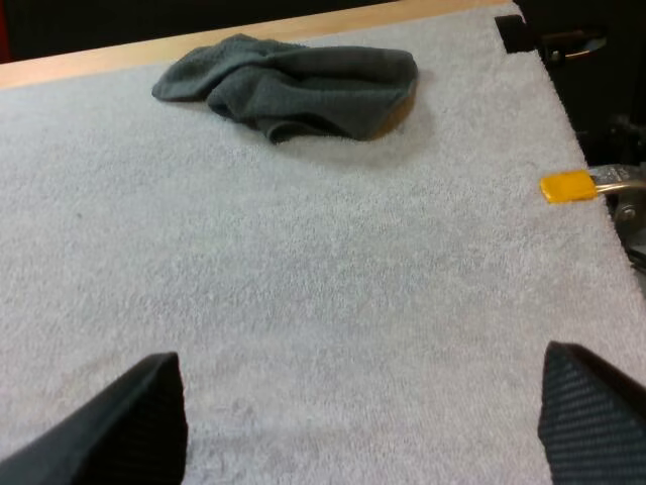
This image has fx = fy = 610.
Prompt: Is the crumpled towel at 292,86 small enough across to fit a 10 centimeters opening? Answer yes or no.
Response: Yes.

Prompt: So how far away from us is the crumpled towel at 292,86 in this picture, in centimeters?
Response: Approximately 48.5 centimeters.

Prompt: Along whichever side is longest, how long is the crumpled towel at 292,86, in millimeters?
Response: Approximately 228 millimeters.

